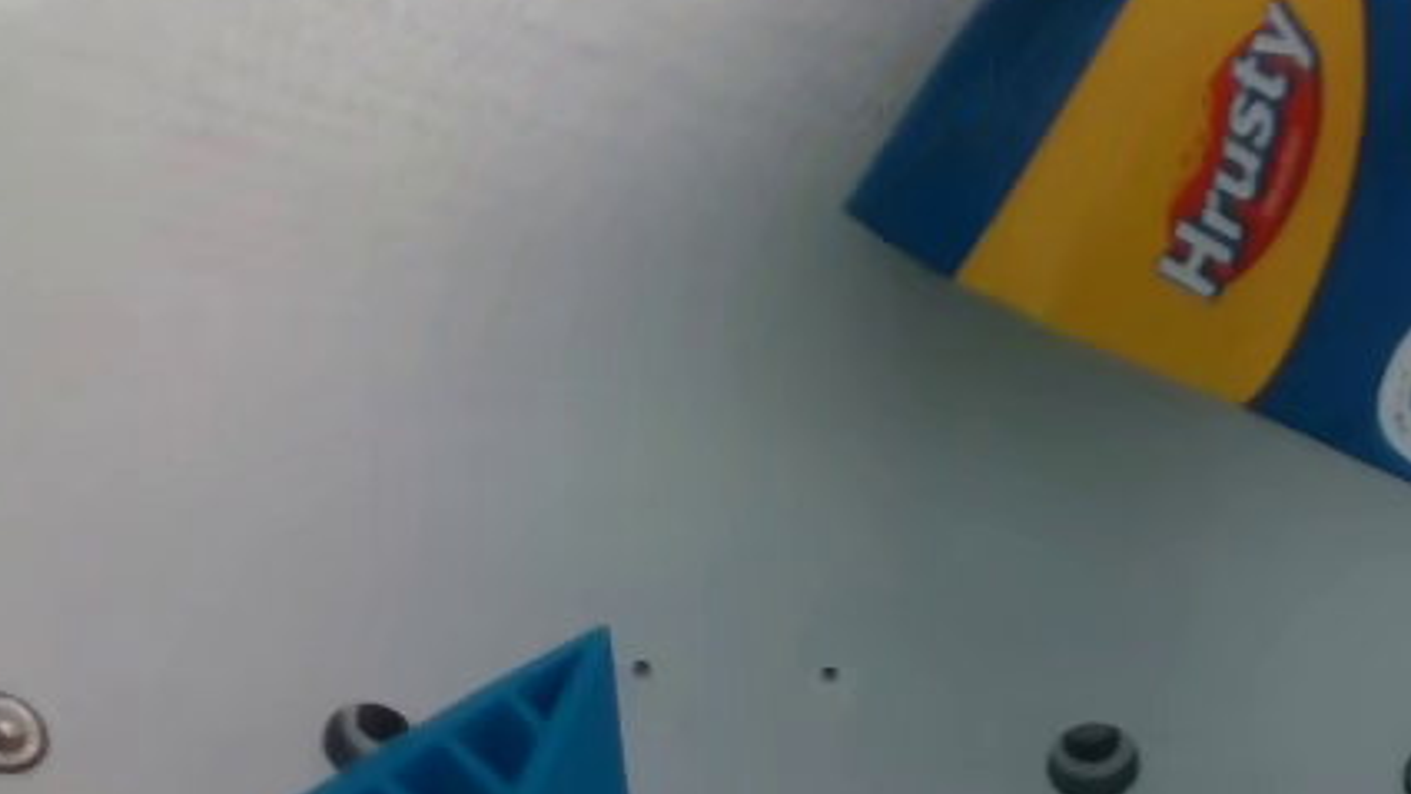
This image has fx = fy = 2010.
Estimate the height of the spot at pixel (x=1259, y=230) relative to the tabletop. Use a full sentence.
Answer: Measured up from the tabletop, the spot at pixel (x=1259, y=230) is at 3.4 centimeters.
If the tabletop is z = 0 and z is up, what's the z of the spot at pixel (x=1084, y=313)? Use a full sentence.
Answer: The spot at pixel (x=1084, y=313) is 3.5 centimeters above the tabletop.
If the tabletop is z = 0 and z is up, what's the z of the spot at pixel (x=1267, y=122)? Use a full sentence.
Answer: The spot at pixel (x=1267, y=122) is 3.3 centimeters above the tabletop.
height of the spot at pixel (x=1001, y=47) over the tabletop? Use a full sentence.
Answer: Relative to the tabletop, the height of the spot at pixel (x=1001, y=47) is 3.3 centimeters.
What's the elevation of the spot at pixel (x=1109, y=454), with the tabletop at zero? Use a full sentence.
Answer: Measured up from the tabletop, the spot at pixel (x=1109, y=454) is at 0.0 centimeters.
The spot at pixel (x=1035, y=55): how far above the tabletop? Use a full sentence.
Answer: Measured up from the tabletop, the spot at pixel (x=1035, y=55) is at 3.4 centimeters.
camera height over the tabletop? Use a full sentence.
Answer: The camera is 34.6 centimeters above the tabletop.
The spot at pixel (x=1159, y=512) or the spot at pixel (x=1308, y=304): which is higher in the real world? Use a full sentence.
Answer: The one that's higher is the spot at pixel (x=1308, y=304).
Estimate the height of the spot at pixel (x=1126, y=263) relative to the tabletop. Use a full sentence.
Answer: Measured up from the tabletop, the spot at pixel (x=1126, y=263) is at 3.4 centimeters.
